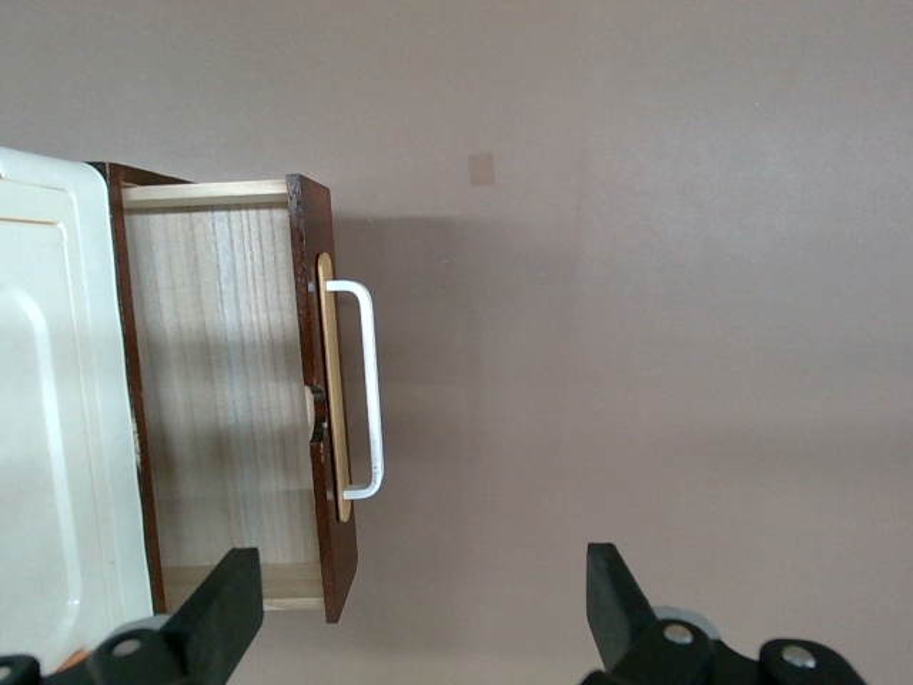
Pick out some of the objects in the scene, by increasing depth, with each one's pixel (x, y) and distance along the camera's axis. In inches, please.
- white plastic tray: [73, 570]; 12.7 in
- brown wooden drawer: [227, 356]; 16.3 in

